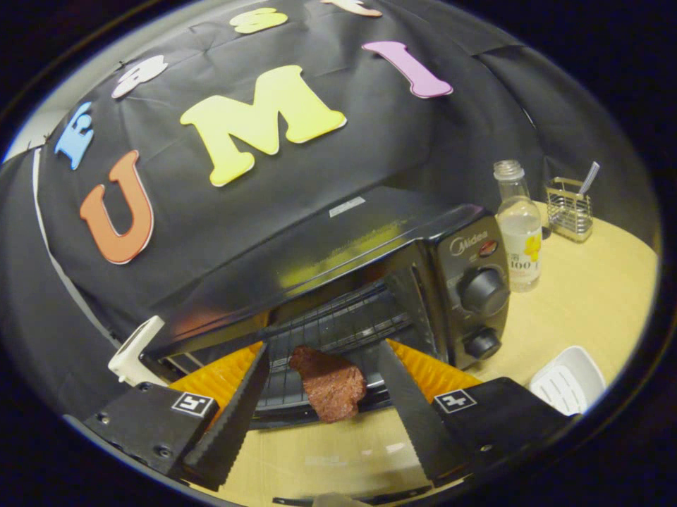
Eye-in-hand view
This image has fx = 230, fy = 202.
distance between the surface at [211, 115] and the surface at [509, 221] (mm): 631
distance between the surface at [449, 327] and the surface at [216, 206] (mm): 498
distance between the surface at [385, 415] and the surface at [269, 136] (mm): 587
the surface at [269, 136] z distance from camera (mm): 421
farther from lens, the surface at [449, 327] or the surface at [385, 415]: surface at [385, 415]
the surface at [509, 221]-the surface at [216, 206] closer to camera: surface at [509, 221]
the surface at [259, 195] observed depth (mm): 453
